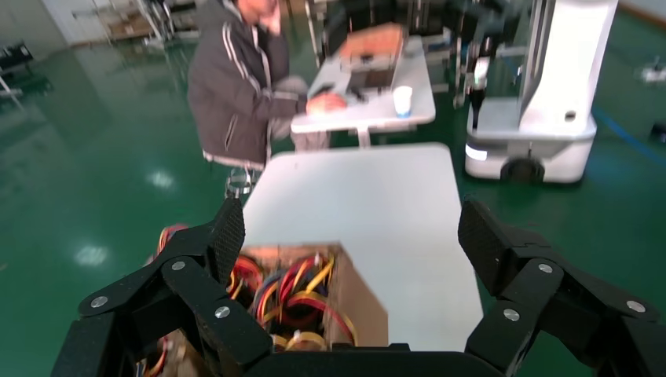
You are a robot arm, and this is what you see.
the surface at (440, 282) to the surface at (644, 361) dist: 23 inches
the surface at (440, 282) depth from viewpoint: 25 inches
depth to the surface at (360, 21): 12 inches
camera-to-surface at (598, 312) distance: 4 inches
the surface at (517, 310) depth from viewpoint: 3 inches
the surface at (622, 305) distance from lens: 4 inches
